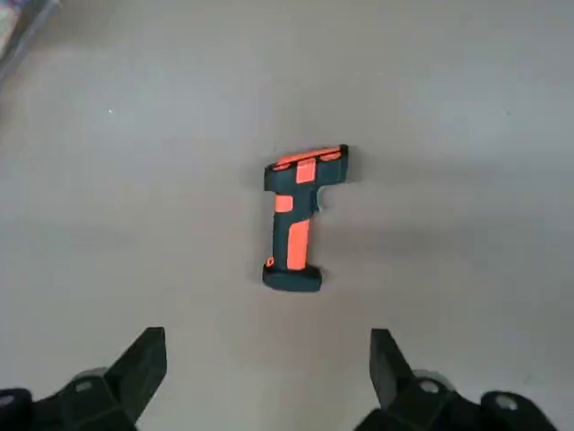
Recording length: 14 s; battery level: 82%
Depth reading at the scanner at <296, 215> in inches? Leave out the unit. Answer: 16.9
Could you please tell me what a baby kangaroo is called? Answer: A joey
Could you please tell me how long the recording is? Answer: The recording is 14 seconds long.
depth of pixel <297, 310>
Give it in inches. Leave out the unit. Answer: 19.4
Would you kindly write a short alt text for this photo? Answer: A dark handheld device with orange panels lies on a plain grey surface, with two black gripper fingers below it.
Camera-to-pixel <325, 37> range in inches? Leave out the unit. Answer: 16.3
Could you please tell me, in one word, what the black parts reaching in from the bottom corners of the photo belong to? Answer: Gripper
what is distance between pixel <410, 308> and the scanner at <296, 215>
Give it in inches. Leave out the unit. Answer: 8.4
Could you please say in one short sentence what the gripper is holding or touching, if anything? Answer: The gripper isn't holding or touching anything.
